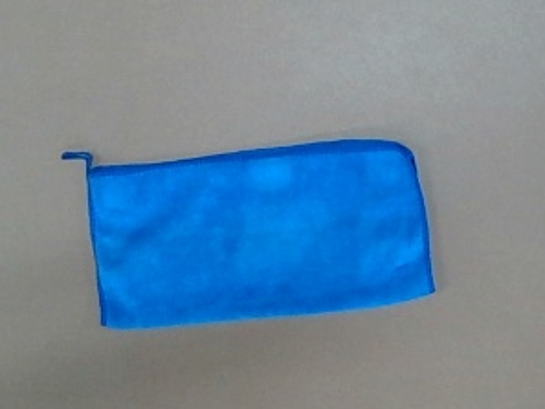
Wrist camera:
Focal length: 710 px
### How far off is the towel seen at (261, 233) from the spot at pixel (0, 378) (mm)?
276

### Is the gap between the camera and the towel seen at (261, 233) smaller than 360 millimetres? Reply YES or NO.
NO

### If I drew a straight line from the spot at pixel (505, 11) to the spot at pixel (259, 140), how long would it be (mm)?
240

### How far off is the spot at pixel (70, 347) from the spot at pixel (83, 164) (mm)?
168

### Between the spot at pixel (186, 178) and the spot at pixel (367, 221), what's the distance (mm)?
165

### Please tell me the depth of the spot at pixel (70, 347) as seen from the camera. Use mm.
664

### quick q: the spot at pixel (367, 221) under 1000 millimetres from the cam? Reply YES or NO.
YES

